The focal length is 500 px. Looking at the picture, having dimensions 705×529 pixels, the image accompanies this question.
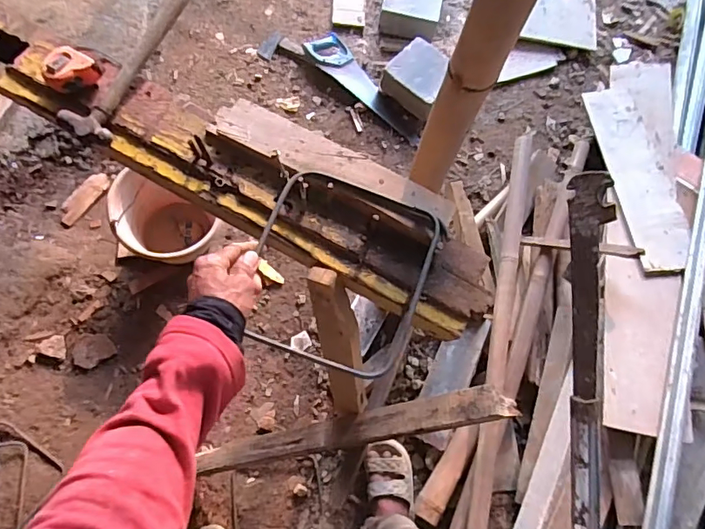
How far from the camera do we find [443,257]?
2.041ft

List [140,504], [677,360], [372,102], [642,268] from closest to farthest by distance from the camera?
[140,504]
[677,360]
[642,268]
[372,102]

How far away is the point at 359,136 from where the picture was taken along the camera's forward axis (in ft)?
5.610

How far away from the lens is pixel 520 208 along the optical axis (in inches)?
58.25

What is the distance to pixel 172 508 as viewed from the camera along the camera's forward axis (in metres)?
0.367

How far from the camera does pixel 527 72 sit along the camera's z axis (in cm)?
184.7

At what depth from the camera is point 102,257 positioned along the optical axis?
1.457 m

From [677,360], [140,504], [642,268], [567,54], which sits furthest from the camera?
[567,54]

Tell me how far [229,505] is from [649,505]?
0.973m

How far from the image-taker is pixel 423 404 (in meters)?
0.938

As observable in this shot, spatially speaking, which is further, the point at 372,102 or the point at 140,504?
the point at 372,102

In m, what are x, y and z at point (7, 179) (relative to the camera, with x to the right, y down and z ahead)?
(-1.048, -0.258, 1.515)

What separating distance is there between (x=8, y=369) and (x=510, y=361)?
4.392 ft

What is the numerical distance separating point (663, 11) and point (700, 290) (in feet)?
4.836

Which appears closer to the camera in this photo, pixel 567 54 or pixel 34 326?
pixel 34 326

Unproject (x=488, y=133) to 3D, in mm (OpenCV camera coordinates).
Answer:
(479, -460, 1753)

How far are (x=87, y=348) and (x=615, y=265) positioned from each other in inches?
57.35

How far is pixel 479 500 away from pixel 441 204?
0.840 metres

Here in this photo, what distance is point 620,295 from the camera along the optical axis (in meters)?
1.284

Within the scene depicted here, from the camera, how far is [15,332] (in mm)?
1364

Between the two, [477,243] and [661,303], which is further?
[477,243]

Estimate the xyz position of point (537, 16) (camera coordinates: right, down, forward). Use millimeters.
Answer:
(721, -968, 1943)

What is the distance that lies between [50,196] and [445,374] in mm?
1304
